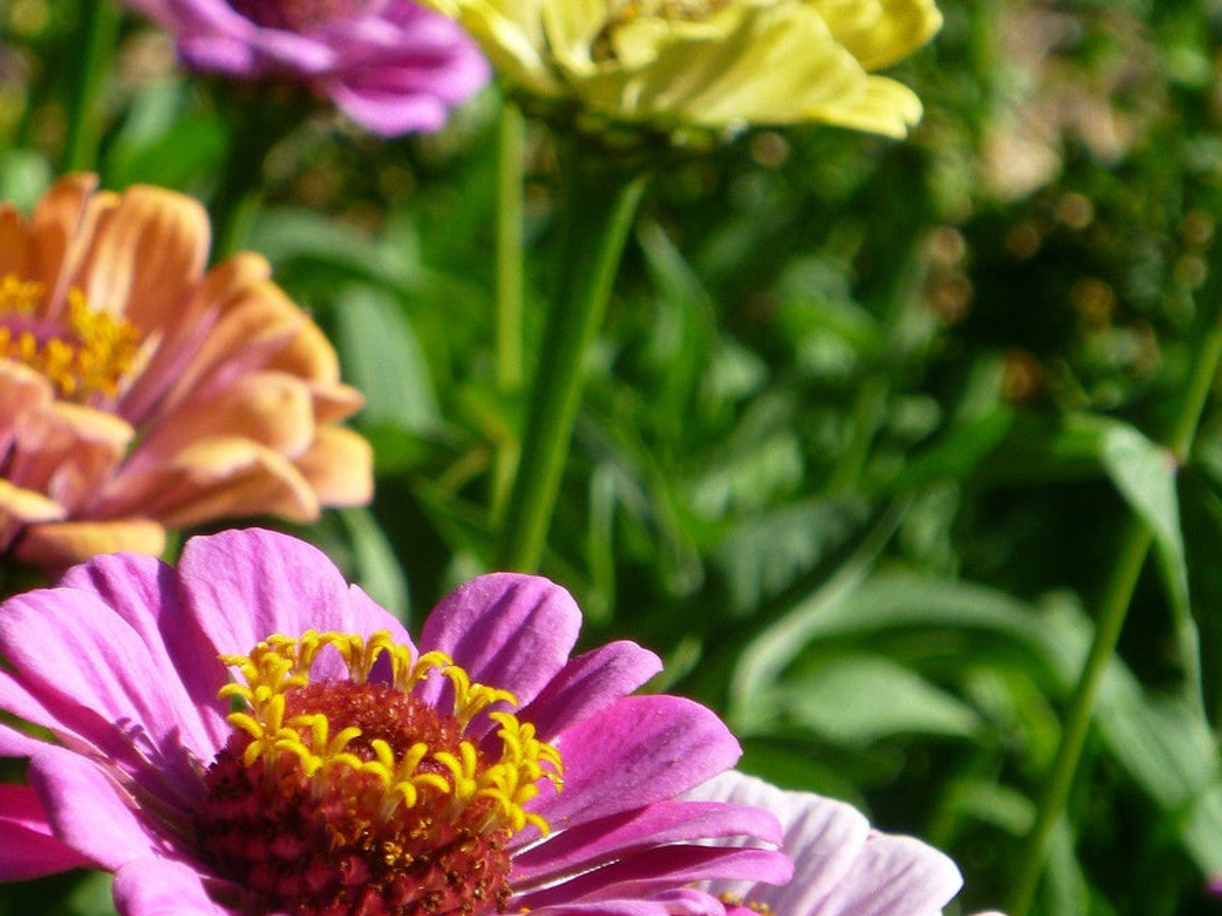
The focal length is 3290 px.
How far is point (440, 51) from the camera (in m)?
0.438
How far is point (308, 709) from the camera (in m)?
0.272
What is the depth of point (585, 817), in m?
0.269
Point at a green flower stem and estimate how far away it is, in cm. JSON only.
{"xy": [569, 337], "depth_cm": 35.1}
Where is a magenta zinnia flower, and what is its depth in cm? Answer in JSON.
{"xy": [354, 784], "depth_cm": 26.6}
